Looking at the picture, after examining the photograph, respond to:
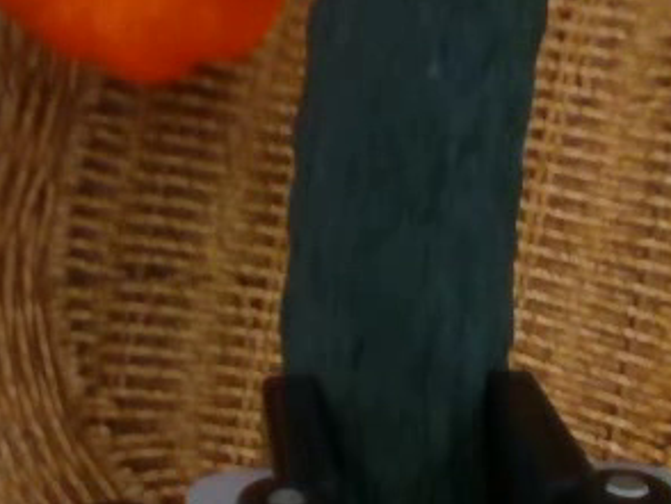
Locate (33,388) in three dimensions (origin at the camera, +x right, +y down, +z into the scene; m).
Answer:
(-0.075, 0.034, 0.337)

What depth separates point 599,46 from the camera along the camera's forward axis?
355 mm

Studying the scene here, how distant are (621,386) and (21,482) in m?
0.148

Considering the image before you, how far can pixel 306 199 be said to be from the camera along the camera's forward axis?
190mm

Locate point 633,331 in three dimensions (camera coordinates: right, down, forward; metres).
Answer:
(0.071, 0.020, 0.345)

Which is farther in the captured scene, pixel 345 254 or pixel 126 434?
pixel 126 434

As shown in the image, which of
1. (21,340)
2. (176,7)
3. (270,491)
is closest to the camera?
(270,491)

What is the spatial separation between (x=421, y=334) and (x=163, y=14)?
0.150 metres

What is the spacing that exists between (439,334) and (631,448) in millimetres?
177

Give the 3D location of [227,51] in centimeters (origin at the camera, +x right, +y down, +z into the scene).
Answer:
(-2.5, -4.7, 32.2)

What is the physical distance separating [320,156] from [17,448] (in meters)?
0.173

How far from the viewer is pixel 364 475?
179 millimetres

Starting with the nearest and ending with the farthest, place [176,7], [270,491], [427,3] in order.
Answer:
[270,491], [427,3], [176,7]

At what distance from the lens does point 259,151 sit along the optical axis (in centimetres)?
35.2

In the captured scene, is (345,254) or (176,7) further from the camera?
(176,7)

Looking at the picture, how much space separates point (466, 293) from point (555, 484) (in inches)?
1.36

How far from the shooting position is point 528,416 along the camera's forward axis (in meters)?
0.172

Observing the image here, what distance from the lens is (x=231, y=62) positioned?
0.354 meters

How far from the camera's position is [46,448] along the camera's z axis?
0.336 m

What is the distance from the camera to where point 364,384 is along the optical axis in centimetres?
18.1

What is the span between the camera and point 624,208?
35.0cm

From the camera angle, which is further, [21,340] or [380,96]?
[21,340]
